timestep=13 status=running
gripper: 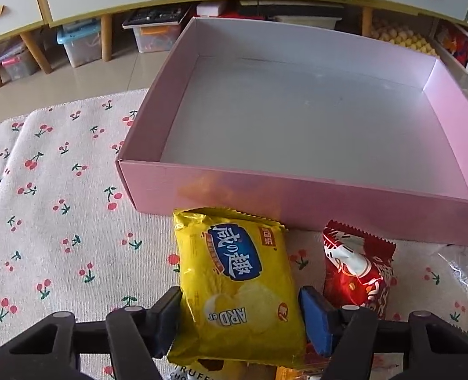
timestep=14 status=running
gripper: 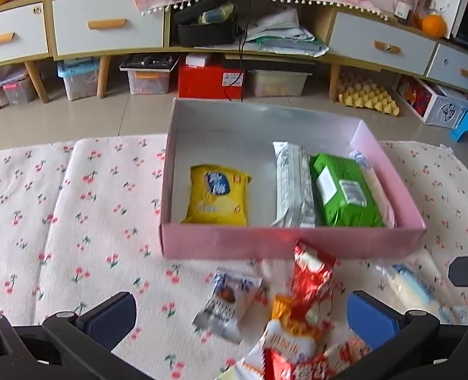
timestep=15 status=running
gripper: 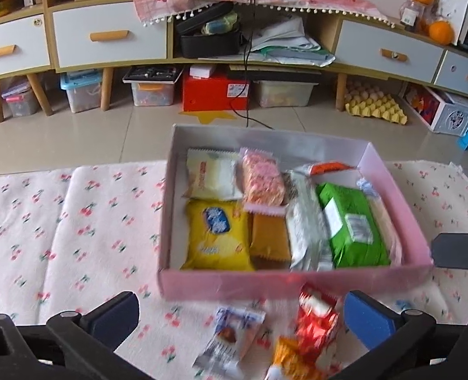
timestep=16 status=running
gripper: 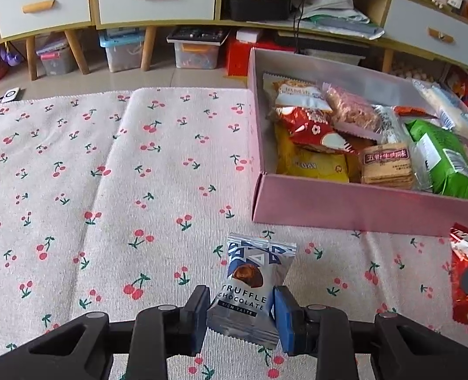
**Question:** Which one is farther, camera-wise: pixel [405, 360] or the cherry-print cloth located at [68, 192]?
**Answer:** cherry-print cloth located at [68, 192]

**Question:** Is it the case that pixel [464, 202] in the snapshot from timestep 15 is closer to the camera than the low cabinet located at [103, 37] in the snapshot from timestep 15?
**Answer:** yes

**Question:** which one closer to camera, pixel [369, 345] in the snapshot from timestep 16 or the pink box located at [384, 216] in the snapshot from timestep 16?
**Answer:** pixel [369, 345] in the snapshot from timestep 16

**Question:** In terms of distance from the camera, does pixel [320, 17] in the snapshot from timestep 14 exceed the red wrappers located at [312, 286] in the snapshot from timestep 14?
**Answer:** yes

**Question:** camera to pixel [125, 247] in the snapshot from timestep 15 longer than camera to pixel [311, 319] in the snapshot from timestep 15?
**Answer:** yes

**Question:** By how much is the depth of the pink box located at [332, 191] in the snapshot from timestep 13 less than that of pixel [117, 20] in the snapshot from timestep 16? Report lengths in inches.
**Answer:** 28.5

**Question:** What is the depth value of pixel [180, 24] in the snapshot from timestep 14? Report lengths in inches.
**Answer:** 36.1

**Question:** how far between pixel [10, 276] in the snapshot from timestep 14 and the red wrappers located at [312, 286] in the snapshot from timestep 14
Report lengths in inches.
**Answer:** 10.3

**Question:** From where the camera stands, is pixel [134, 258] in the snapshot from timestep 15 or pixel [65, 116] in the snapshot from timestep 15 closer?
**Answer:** pixel [134, 258] in the snapshot from timestep 15

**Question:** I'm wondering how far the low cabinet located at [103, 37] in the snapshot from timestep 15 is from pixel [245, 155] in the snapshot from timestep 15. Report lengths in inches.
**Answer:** 30.6

